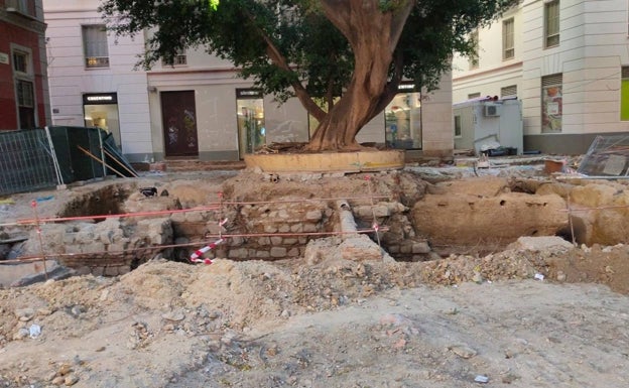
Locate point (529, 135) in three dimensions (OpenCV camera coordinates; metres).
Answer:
(9.05, -2.46, 22.09)

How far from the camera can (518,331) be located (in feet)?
14.8

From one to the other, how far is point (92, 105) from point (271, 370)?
20.9 metres

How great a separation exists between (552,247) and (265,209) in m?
5.50

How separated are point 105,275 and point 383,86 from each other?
7225mm

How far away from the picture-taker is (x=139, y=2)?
512 inches

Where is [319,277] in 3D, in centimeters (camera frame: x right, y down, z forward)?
(5, 90, 568)

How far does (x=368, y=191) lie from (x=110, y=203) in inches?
276

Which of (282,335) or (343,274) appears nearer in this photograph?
(282,335)

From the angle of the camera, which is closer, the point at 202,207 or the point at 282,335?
the point at 282,335

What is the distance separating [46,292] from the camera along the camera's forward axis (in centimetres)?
529

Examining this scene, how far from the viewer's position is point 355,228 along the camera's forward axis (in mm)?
8609

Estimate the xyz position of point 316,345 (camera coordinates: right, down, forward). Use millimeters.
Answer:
(12, 1231, 4277)

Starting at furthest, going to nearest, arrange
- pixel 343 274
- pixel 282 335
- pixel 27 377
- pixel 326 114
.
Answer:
pixel 326 114, pixel 343 274, pixel 282 335, pixel 27 377

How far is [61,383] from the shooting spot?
367 cm

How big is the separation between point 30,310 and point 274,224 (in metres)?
5.65

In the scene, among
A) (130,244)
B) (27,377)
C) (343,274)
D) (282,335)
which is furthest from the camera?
(130,244)

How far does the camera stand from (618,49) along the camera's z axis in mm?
18797

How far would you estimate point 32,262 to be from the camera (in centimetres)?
707

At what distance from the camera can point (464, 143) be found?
75.5 feet

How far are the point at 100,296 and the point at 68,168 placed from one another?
10680 mm

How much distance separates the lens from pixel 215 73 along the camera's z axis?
21.8 m
